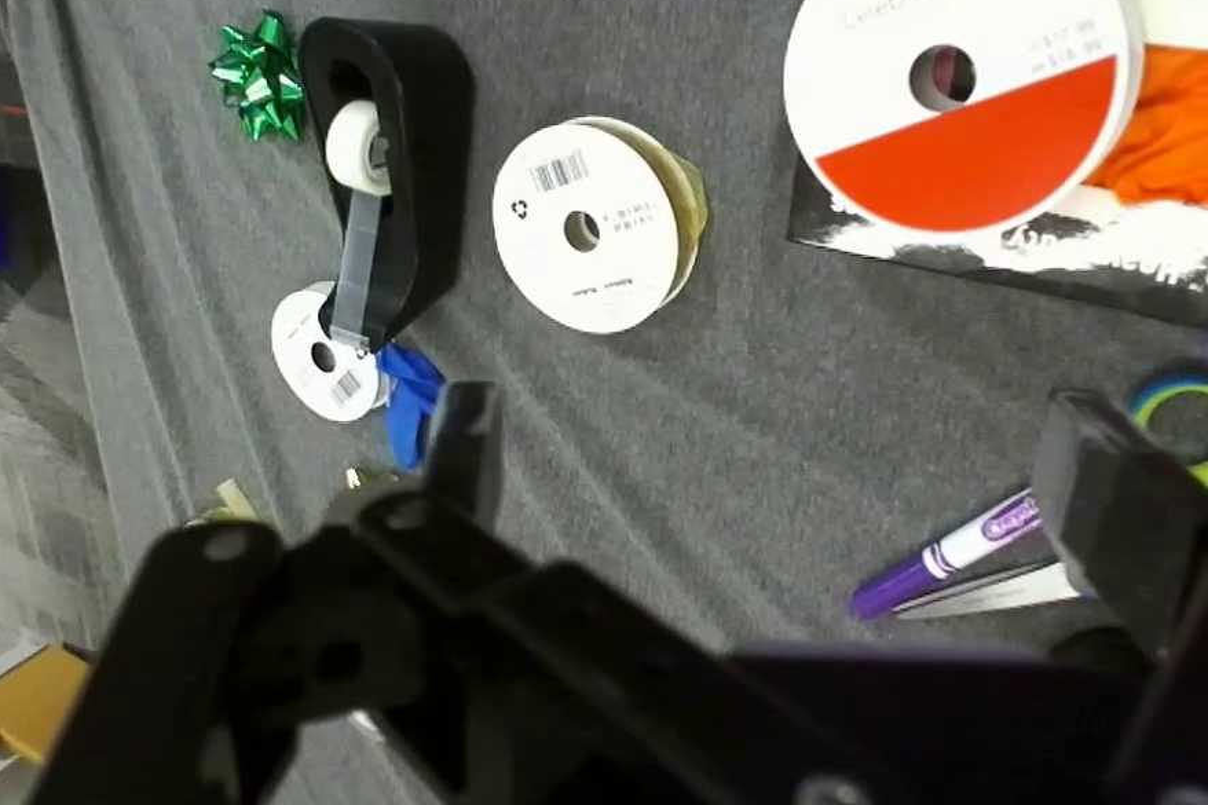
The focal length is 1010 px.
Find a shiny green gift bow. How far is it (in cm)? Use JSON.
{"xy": [262, 76], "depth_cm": 55.2}
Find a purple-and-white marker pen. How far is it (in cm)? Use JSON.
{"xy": [970, 545], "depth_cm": 43.9}
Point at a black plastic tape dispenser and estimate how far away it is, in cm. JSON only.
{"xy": [434, 145], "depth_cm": 49.4}
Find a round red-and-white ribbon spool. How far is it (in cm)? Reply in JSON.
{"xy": [963, 145], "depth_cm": 31.2}
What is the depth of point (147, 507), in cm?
81.3
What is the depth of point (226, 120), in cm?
61.4
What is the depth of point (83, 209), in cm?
71.5
